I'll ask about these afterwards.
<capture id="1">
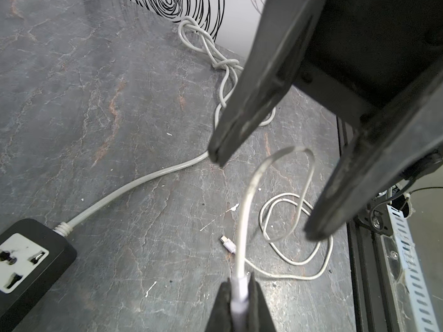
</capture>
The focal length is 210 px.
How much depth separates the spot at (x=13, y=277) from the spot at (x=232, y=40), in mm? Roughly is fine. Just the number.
419
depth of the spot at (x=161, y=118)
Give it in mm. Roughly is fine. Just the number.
359
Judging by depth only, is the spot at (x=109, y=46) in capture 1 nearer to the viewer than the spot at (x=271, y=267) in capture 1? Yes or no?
No.
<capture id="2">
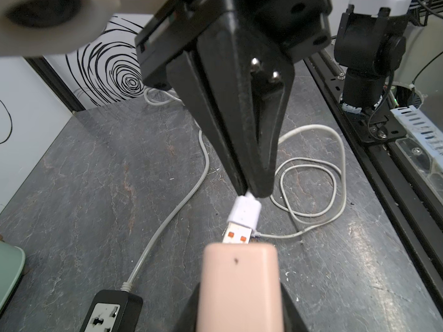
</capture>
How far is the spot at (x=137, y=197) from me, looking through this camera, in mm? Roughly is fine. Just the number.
399
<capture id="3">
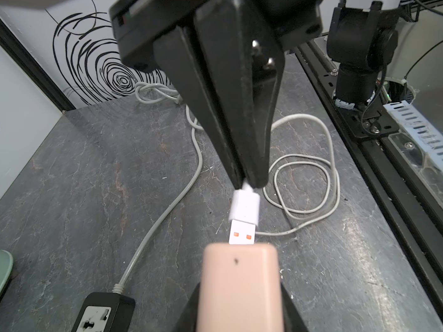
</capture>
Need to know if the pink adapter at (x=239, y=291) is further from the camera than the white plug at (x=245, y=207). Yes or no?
No.
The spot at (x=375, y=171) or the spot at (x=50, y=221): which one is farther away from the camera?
spot at (x=50, y=221)
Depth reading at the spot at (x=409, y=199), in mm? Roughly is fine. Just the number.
250
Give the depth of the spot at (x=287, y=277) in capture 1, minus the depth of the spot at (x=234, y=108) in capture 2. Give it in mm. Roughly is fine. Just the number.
155
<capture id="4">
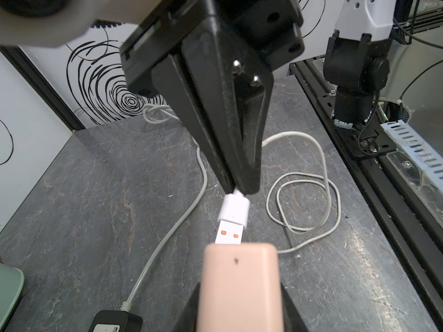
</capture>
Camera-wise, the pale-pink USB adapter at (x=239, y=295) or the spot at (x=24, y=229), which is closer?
pale-pink USB adapter at (x=239, y=295)
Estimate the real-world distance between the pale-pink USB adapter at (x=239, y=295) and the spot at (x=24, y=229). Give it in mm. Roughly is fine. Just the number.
583
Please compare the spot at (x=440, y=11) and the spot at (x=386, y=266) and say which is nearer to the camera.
spot at (x=386, y=266)
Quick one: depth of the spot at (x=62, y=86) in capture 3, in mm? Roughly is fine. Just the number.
707
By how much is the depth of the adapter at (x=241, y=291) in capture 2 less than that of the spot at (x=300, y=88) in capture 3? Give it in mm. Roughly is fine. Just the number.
394
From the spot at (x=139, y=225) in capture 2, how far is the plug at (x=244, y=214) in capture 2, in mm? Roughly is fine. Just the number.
298
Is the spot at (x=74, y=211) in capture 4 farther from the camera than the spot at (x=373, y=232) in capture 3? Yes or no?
Yes.
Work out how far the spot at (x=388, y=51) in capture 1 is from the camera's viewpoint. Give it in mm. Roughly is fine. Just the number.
81
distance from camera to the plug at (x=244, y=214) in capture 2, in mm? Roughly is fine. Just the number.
106
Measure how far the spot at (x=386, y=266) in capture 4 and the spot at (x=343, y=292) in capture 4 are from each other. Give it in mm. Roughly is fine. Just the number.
60
